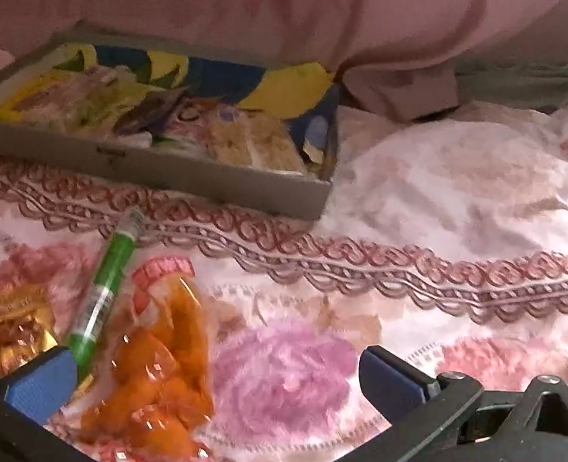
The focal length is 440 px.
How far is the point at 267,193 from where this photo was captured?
1.052 feet

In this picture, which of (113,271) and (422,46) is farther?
(422,46)

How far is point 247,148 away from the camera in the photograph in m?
0.35

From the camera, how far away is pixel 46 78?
0.44m

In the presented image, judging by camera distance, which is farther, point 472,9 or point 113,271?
point 472,9

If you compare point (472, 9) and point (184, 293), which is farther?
point (472, 9)

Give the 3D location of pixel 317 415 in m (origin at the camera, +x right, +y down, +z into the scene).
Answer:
(0.019, 0.095, 0.214)

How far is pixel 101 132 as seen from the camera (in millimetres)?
342

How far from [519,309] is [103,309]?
11.02 inches

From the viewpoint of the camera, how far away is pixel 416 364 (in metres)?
0.25

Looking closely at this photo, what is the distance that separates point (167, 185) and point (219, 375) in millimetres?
161

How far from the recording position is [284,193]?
320 millimetres

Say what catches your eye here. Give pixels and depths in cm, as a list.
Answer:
- green tube [107,286]: 24.3 cm
- grey tray [148,178]: 31.8 cm
- floral bedspread [475,204]: 36.2 cm

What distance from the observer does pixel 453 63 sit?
0.54 m

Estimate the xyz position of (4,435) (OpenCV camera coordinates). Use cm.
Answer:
(-4.7, 3.5, 5.8)

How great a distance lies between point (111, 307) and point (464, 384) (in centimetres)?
20.7

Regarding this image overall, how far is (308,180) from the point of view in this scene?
31.2cm

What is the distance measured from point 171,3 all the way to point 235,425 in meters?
0.54
